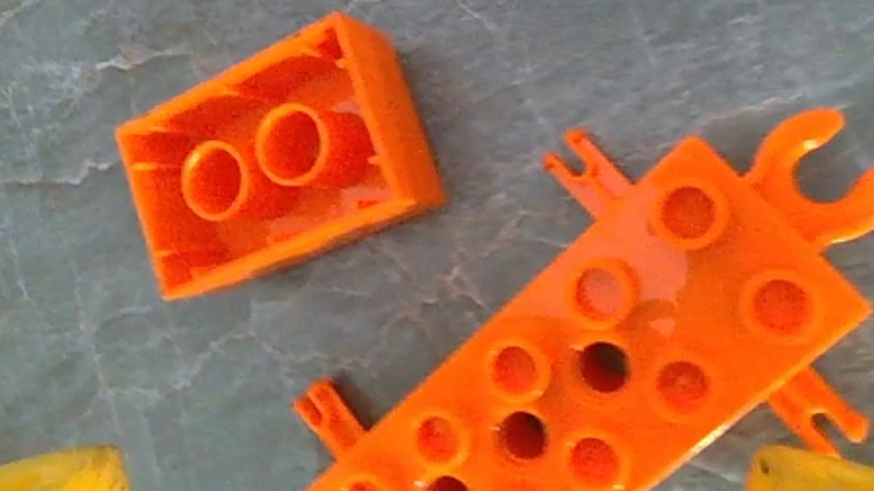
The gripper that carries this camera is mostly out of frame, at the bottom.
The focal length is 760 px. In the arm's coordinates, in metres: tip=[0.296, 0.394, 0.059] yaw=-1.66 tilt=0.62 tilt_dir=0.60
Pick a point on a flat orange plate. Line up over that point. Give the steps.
Flat orange plate: at (573, 449)
Spot straight below the gripper: (495, 437)
Error right in the picture ≈ 0.012 m
Error up in the picture ≈ 0.000 m
Picture right, in the arm's axes = (cos(yaw), sin(yaw)) = (cos(-1.66), sin(-1.66)) = (-0.089, -0.996)
Picture up, in the arm's axes = (-sin(yaw), cos(yaw)) = (0.996, -0.089)
Move = error right × picture right + error up × picture up = 0.012 × (-0.089, -0.996) + 0.000 × (0.996, -0.089) = (-0.001, -0.012) m
Target = tip + move = (0.296, 0.394) + (-0.001, -0.012) = (0.295, 0.382) m
Length of the move = √((-0.001)² + (-0.012)²) = 0.012 m
Already lined up (within 0.02 m)? 0.012 < 0.02, so yes
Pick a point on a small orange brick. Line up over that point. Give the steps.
Small orange brick: at (281, 176)
Spot straight below the gripper: (495, 437)
Error right in the picture ≈ -0.034 m
Error up in the picture ≈ 0.039 m
Picture right, in the arm's axes = (cos(yaw), sin(yaw)) = (cos(-1.66), sin(-1.66)) = (-0.089, -0.996)
Picture up, in the arm's axes = (-sin(yaw), cos(yaw)) = (0.996, -0.089)
Move = error right × picture right + error up × picture up = -0.034 × (-0.089, -0.996) + 0.039 × (0.996, -0.089) = (0.042, 0.030) m
Target = tip + move = (0.296, 0.394) + (0.042, 0.030) = (0.338, 0.424) m
Length of the move = √(0.042² + 0.030²) = 0.052 m
Already lined up (within 0.02 m)? 0.052 ≥ 0.02, so no
